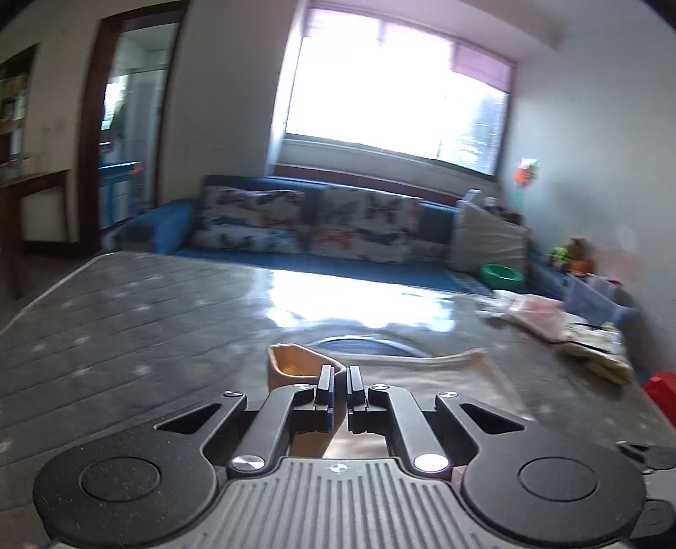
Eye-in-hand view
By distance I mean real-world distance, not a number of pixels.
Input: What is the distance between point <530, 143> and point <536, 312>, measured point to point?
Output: They're about 248 cm apart.
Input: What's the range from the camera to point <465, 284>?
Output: Looks like 175 cm.
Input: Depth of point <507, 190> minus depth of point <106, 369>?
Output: Point <507, 190> is farther by 227 cm.
